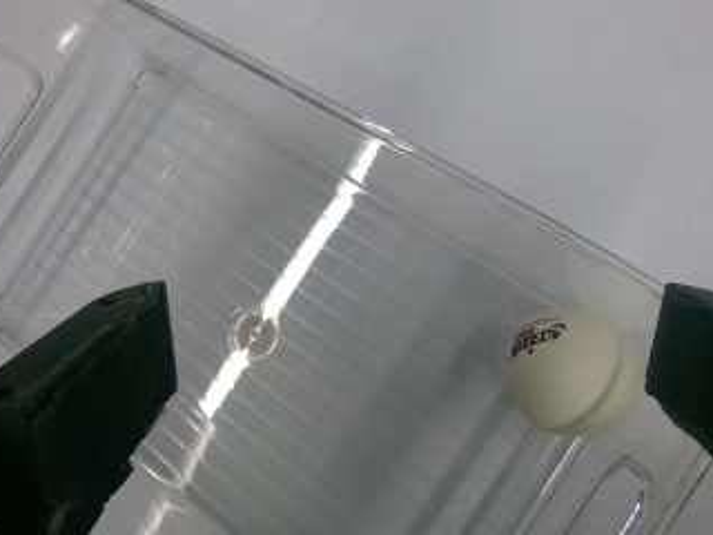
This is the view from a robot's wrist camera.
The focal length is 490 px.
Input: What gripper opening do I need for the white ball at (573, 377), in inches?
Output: approximately 1.4 inches
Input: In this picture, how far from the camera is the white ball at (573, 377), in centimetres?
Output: approximately 14.2 centimetres
